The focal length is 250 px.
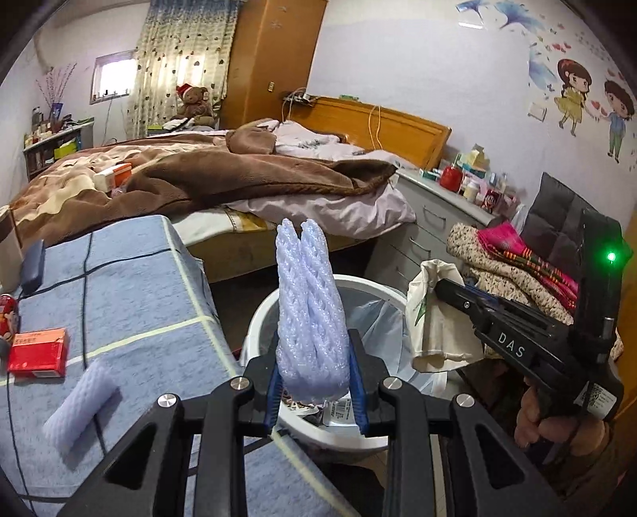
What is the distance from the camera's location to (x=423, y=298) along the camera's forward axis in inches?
7.02

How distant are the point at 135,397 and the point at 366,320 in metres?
0.318

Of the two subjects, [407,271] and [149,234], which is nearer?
[149,234]

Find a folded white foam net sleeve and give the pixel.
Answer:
(308, 310)

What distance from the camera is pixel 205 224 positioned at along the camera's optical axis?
605 millimetres

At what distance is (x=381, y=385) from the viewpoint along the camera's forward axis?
75 mm

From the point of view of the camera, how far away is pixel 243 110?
5.249 feet

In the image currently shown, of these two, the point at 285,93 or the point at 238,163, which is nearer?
the point at 238,163

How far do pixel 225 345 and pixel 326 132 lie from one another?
1.615 meters

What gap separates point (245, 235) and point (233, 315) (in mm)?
335

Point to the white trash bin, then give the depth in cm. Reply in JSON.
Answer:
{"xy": [259, 318], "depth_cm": 26.4}

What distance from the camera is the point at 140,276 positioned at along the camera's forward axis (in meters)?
0.275

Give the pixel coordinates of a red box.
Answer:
[38, 351]

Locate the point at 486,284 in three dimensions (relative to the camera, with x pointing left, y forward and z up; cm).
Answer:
(-39.3, 46.4, -2.0)

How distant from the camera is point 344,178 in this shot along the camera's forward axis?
81.0 centimetres

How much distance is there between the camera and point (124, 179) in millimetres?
586

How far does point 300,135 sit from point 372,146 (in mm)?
461

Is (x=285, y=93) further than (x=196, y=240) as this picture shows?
Yes

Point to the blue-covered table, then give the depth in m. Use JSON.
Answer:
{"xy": [131, 302], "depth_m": 0.241}

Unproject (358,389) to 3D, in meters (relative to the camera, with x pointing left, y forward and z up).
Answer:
(-0.015, 0.078, -0.040)

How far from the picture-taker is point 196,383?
19.4 centimetres

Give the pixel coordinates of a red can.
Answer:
[8,313]
